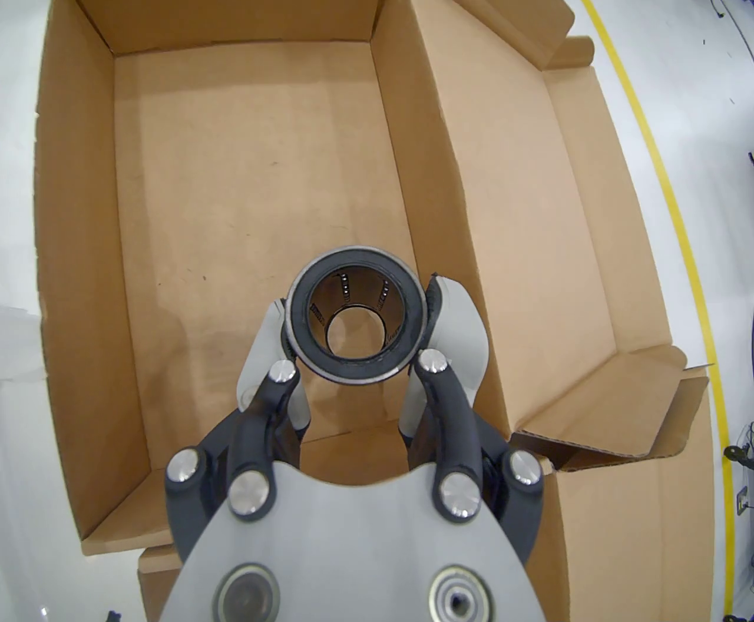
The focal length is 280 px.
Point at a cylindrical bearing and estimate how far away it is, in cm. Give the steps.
Pixel: (416, 312)
Edge pixels: (315, 372), (399, 260)
Span in pixels = √((399 - 315)² + (372 - 260)²) = 140 px
True span ≈ 5.4 cm
Distance = focal length · true span / span in pixels = 280 · 5.4 / 140 = 10.8 cm
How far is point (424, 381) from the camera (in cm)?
8.4
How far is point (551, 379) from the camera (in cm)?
17.5
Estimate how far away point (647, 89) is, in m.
1.23
